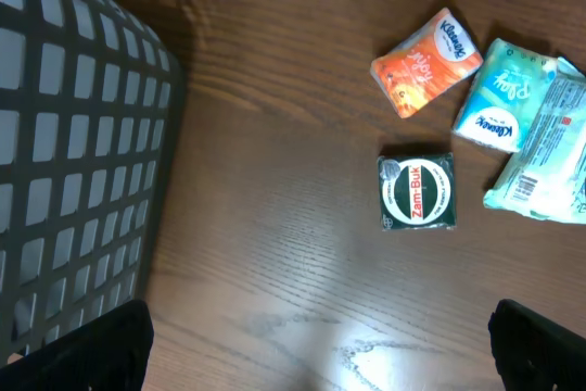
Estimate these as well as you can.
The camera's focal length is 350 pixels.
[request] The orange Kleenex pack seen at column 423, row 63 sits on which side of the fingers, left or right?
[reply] right
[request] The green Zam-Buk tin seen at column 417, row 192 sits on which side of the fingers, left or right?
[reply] right
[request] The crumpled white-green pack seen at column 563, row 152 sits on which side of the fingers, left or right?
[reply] right
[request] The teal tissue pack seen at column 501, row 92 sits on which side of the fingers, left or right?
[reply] right
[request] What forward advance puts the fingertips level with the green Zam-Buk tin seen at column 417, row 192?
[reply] roughly 19.5 cm
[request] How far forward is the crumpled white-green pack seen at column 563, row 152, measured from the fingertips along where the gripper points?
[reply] roughly 17.6 cm
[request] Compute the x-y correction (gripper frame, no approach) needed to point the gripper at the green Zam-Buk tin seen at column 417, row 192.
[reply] right: 8.3 cm and down: 5.5 cm
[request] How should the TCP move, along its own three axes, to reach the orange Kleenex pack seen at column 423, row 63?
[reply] right: 8.1 cm, up: 4.5 cm and forward: 21.6 cm
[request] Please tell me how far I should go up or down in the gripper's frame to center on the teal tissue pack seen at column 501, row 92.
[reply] up: 2.5 cm
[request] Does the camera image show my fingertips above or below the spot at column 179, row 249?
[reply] below
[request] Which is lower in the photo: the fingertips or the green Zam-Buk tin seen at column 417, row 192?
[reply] the fingertips
